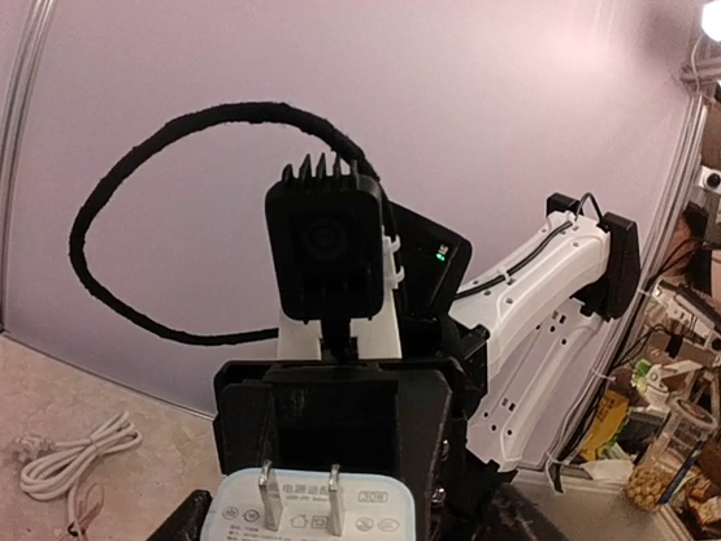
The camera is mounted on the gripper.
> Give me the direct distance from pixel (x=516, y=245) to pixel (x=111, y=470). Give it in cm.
around 61.2 cm
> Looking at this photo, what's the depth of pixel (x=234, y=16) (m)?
around 0.550 m
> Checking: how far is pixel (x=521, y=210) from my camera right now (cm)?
around 62.8 cm
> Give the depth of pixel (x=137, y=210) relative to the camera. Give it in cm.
around 61.2 cm
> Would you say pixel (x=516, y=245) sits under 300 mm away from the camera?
no
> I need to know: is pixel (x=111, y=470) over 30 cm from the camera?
yes
